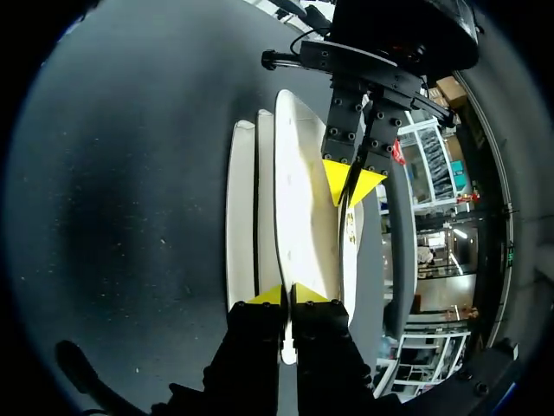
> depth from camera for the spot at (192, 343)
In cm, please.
Roughly 9.4 cm
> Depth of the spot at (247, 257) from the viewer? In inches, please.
Roughly 5.4 in
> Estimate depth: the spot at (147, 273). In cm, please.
Roughly 8.6 cm
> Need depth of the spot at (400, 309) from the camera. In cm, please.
Roughly 79.8 cm
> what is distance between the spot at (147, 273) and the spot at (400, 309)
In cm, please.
Roughly 114.2 cm
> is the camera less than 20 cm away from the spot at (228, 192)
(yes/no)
Yes
